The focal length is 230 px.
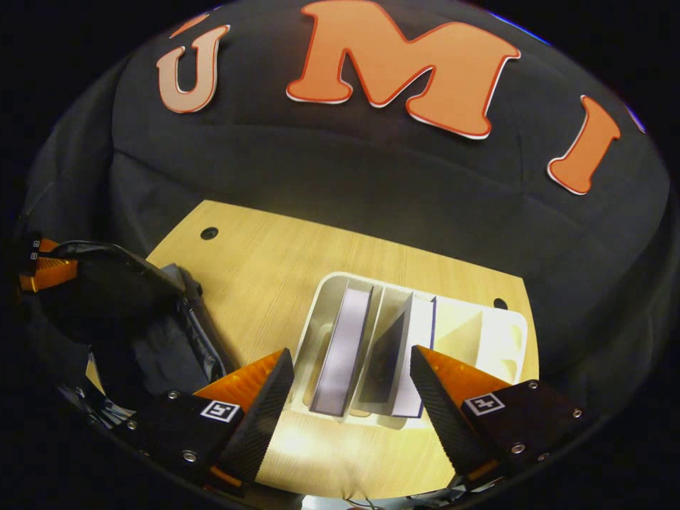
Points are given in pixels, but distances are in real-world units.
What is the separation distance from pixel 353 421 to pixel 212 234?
0.622 meters

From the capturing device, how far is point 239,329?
0.398 m

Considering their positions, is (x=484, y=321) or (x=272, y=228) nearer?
(x=484, y=321)

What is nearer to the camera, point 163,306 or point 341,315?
point 341,315

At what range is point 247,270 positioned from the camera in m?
0.501

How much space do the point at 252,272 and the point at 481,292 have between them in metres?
0.586

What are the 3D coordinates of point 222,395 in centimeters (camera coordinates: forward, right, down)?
(7.9, -5.8, 7.8)

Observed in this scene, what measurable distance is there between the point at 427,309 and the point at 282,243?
1.407 ft

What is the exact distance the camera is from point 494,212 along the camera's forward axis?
41.4cm

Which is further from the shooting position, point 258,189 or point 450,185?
point 258,189

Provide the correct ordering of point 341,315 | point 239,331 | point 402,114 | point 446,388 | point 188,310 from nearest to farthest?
point 446,388 → point 341,315 → point 402,114 → point 188,310 → point 239,331

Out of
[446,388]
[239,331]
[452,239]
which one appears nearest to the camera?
[446,388]

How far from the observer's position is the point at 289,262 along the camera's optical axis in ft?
1.735

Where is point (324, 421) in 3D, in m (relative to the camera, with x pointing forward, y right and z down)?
(0.280, -0.028, 0.317)

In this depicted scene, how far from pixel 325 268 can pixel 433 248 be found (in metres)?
0.304

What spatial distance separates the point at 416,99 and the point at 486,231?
384 millimetres

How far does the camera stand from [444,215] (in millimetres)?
475

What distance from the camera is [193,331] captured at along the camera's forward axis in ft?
1.064

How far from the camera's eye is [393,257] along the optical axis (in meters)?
0.569

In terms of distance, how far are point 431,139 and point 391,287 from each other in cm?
29.8

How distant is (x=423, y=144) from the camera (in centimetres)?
34.1

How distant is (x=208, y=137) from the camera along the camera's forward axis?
405 mm

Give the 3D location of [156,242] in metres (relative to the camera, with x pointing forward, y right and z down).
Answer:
(0.635, -0.685, -0.059)
